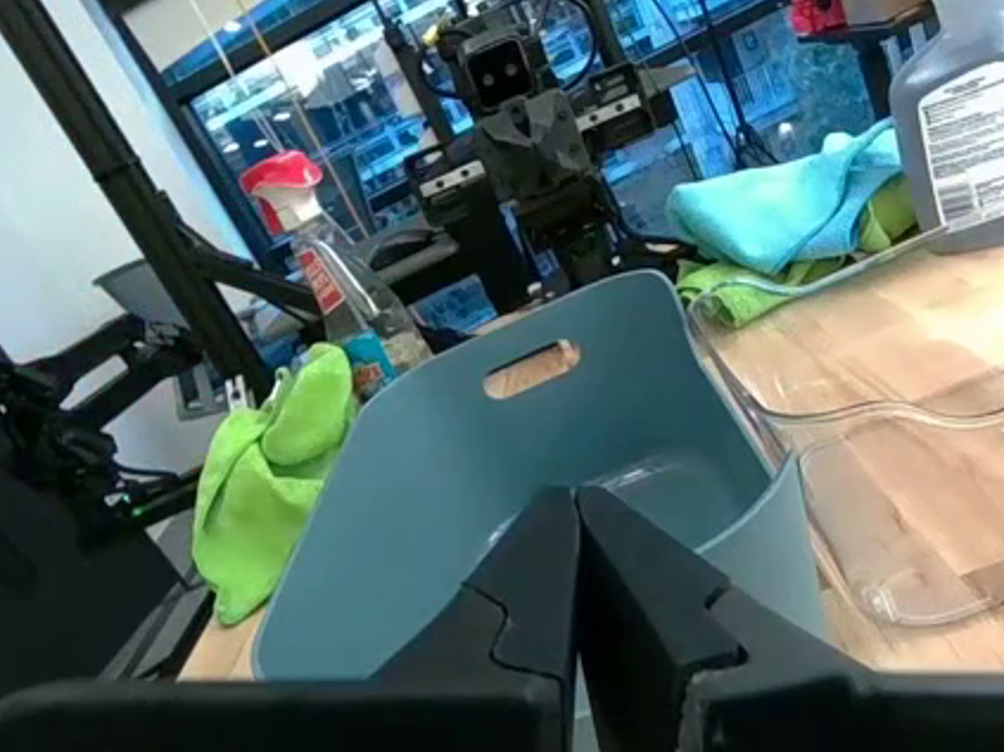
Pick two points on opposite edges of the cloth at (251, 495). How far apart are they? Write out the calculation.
Actual span ≈ 20.4 cm
Edge pixels: (211, 584), (322, 345)
Span in pixels = √((322 - 211)² + (584 - 345)²) = 264 px
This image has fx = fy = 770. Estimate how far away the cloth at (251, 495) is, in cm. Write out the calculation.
Depth = focal length × actual span / span in pixels = 770 × 20.4 / 264 = 59.5 cm
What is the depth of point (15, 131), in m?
3.082
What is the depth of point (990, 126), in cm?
49.9
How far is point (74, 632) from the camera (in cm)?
244.0
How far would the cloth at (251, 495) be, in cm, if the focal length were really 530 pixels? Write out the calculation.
Depth = focal length × actual span / span in pixels = 530 × 20.4 / 264 = 41.0 cm
